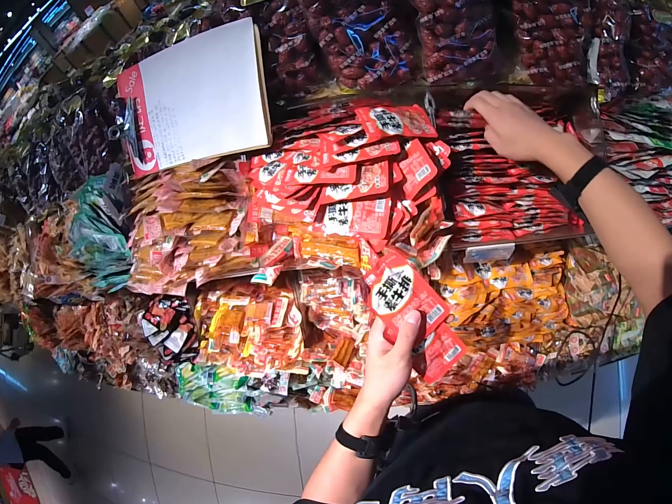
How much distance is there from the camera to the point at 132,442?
5.542 feet

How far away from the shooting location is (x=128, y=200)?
544mm

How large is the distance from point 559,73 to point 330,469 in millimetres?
682

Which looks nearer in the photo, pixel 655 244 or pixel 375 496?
pixel 655 244

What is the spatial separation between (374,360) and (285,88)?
0.409 m

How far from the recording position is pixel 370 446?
1.128 ft

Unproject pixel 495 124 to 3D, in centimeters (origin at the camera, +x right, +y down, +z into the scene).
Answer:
(21.2, -17.7, 36.6)

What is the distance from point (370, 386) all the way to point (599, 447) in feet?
0.852

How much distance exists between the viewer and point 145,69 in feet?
1.324

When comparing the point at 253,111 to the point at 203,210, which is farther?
the point at 203,210

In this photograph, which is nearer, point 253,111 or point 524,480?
point 524,480

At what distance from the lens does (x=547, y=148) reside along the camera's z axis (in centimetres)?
31.9

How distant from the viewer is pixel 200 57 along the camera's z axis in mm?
398

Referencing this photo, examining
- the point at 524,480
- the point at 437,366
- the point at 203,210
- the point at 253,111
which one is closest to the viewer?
the point at 524,480

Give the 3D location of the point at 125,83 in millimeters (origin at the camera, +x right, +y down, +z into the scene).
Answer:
(-388, -300, 415)

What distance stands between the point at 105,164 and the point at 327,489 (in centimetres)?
72.8

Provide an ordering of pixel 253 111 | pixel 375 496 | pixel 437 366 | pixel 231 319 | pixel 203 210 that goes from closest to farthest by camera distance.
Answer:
pixel 375 496, pixel 437 366, pixel 253 111, pixel 203 210, pixel 231 319

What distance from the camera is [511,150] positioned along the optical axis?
0.363m

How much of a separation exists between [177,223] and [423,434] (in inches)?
19.98

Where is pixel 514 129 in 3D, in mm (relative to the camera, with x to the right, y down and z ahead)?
(230, -164, 347)

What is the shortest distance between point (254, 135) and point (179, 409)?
1871mm

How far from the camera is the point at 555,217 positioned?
0.437 metres

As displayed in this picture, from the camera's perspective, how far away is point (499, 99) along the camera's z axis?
37.4cm
